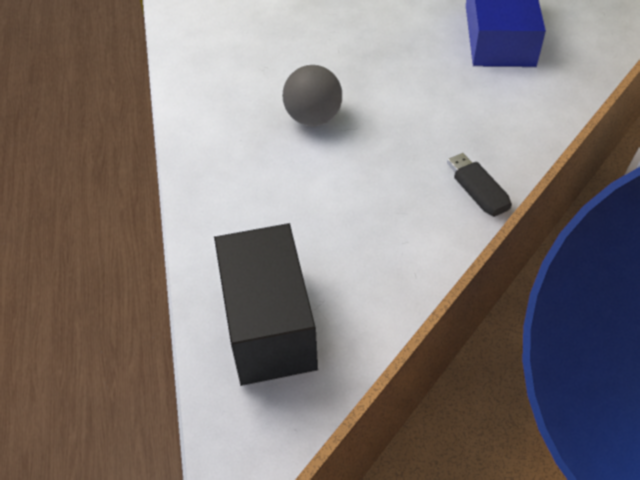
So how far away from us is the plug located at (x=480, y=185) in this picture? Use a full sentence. The z-distance from the camera to the plug located at (x=480, y=185) is 448 mm.
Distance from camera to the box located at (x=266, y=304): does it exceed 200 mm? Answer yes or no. Yes.
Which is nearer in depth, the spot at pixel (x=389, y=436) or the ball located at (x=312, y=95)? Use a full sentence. In this photo, of the spot at pixel (x=389, y=436) and the ball located at (x=312, y=95), the one closer to the camera is the spot at pixel (x=389, y=436).
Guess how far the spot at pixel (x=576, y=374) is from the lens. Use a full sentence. The distance from the camera to the spot at pixel (x=576, y=374) comes out to 318 mm.
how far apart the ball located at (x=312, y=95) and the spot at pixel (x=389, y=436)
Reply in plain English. Straight-line distance, the ball located at (x=312, y=95) to the spot at pixel (x=389, y=436): 222 mm.
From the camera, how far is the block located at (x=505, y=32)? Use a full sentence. The picture puts the block located at (x=505, y=32) at a depth of 509 mm.
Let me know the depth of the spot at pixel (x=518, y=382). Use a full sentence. The spot at pixel (x=518, y=382) is at a depth of 374 mm.
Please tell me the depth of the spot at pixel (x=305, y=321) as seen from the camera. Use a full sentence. Relative to the camera, the spot at pixel (x=305, y=321) sits at a depth of 352 mm.
